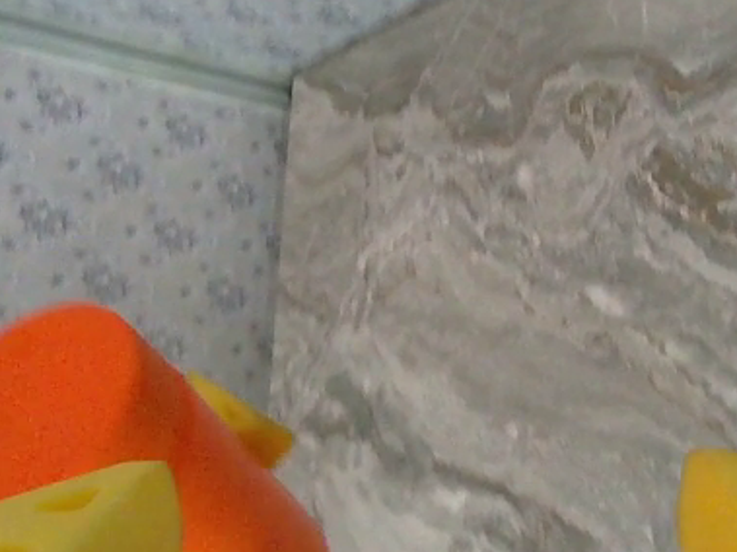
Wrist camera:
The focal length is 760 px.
(1) Find out if the point at (277, 249) is farther than 2 m from the camera
(a) No
(b) Yes
Solution: a
(2) what is distance between the point at (415, 168) and the point at (586, 362)
(a) 0.47 m
(b) 0.24 m
(c) 0.34 m
(d) 0.17 m
Solution: b
(3) Which is the more distant of the point at (415, 168) and the point at (12, 308)?
(a) the point at (12, 308)
(b) the point at (415, 168)
Solution: a
(4) camera to the point at (82, 18) longer than camera to the point at (240, 407)?
(a) Yes
(b) No
Solution: a
(5) Give me the direct distance from the point at (397, 76) to the point at (277, 249).
(a) 0.47 m
(b) 0.74 m
(c) 0.30 m
(d) 0.19 m
Solution: c
